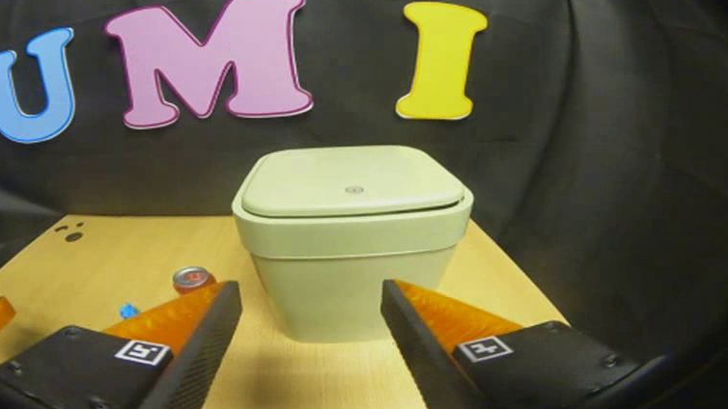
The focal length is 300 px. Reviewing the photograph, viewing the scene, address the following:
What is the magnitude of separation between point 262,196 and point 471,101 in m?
0.511

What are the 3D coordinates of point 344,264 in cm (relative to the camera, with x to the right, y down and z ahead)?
(-1.6, 5.8, 24.5)

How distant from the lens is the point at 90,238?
0.503m

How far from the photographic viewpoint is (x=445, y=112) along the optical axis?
1.837 ft

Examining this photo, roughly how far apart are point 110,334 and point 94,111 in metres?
0.624

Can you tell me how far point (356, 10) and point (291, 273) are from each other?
0.463 metres

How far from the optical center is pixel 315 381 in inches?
12.06

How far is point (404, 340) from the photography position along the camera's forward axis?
0.373ft

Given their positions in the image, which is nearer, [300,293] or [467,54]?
[300,293]

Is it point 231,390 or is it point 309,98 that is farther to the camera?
point 309,98

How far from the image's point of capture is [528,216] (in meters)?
0.699

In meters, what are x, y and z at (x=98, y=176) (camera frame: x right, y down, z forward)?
(-0.642, -0.070, 0.482)

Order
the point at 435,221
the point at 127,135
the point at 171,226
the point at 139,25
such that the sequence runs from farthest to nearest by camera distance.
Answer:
1. the point at 171,226
2. the point at 127,135
3. the point at 139,25
4. the point at 435,221

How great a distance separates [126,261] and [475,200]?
0.880 meters

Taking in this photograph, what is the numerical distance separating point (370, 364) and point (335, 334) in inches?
2.91

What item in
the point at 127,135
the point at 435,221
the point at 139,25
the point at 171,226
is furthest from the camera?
the point at 171,226

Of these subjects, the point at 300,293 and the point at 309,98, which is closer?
the point at 300,293

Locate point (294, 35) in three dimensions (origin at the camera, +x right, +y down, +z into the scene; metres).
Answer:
(-0.102, -0.319, 0.396)

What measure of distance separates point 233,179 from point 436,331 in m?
0.586

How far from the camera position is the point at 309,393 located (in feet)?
0.943

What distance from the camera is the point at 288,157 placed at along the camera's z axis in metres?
0.332

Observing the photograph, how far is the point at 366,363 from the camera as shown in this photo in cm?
34.2

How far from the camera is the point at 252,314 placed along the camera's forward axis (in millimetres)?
414
